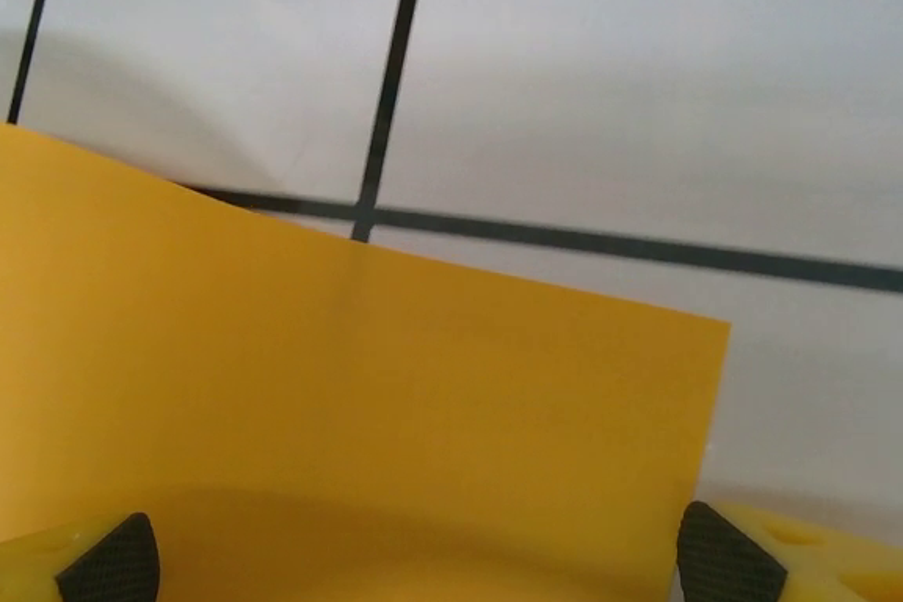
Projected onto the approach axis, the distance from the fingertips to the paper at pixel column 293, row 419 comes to three centimetres.
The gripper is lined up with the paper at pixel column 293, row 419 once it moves two centimetres left and zero centimetres up.
